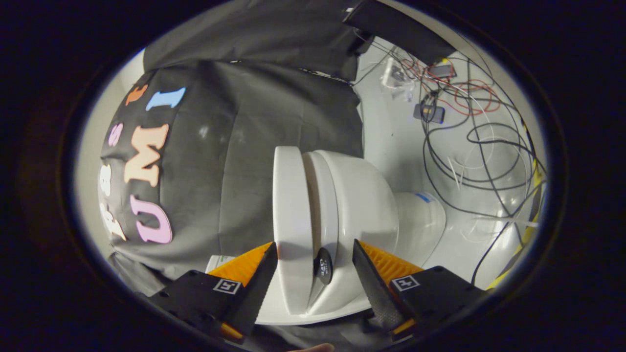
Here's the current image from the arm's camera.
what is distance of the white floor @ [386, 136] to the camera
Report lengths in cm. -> 59.9
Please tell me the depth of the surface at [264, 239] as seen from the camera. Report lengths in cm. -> 65.6
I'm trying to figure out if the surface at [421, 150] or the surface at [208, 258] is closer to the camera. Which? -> surface at [421, 150]
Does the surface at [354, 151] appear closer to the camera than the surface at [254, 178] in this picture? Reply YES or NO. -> NO
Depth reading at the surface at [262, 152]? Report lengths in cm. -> 68.7
